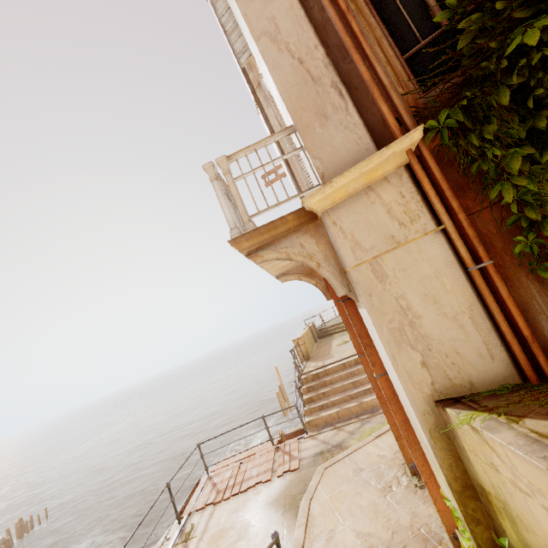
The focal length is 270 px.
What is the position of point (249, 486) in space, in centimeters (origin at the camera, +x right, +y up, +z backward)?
(-61, -536, -690)

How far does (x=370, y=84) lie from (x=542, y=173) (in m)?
1.74

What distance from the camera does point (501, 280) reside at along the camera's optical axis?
2.38 metres

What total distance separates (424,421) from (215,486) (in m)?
7.27

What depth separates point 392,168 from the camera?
2.79 m

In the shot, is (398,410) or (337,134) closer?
(337,134)

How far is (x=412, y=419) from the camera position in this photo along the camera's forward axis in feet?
10.3

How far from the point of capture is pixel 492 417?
83.4 inches

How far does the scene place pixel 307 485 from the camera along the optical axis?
19.9 feet

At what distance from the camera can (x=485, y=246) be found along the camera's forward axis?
258 cm

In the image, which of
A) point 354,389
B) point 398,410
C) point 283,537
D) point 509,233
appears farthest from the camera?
point 354,389

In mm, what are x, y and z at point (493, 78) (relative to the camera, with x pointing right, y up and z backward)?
(1921, 1711, -2396)

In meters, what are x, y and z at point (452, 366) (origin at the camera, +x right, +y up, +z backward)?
(1.72, -0.89, -2.64)

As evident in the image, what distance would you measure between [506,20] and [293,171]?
414 centimetres

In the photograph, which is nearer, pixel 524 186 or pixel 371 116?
pixel 524 186

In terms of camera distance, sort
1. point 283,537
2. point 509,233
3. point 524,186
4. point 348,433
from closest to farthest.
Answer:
point 524,186 → point 509,233 → point 283,537 → point 348,433

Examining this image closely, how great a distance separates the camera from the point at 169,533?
54.1ft

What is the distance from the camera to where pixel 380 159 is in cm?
274

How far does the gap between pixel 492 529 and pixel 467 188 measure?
319 centimetres

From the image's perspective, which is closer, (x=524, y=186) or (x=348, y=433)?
(x=524, y=186)

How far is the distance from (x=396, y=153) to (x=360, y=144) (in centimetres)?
51

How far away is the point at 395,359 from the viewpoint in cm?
287

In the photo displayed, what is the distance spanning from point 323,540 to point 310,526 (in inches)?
17.3
